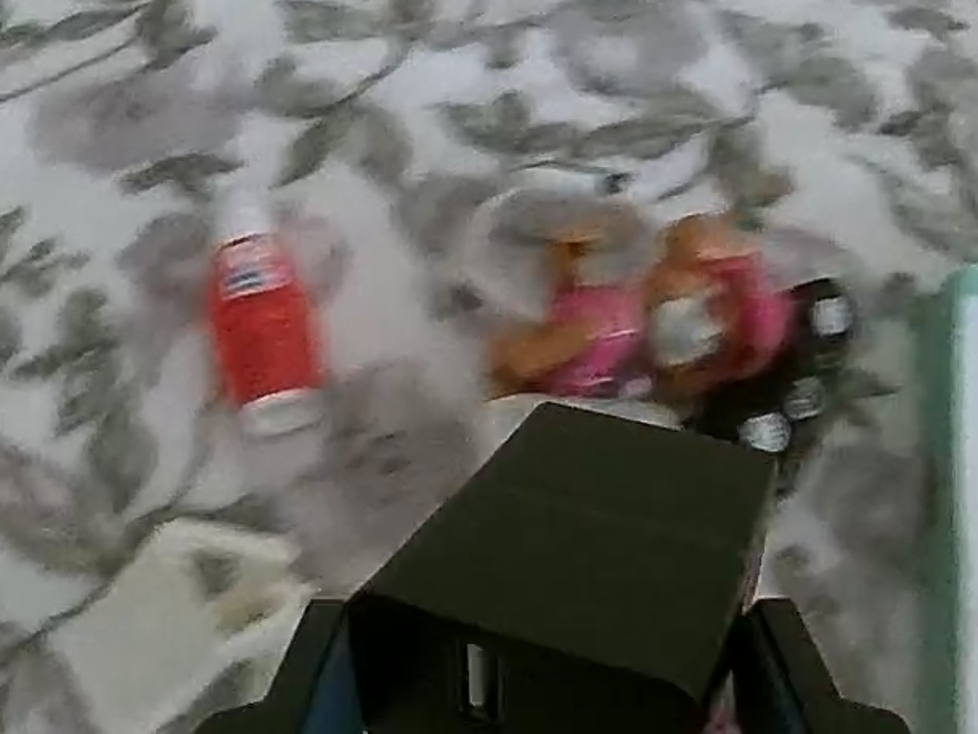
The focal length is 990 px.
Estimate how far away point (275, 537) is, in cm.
24.2
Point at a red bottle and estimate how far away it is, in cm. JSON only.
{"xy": [259, 331], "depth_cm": 24.7}
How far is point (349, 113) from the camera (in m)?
0.305
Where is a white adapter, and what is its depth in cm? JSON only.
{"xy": [187, 620], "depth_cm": 22.9}
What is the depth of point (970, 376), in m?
0.285
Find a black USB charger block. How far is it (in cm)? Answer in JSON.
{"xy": [572, 612], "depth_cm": 10.9}
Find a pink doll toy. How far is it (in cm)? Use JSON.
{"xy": [628, 315], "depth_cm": 24.5}
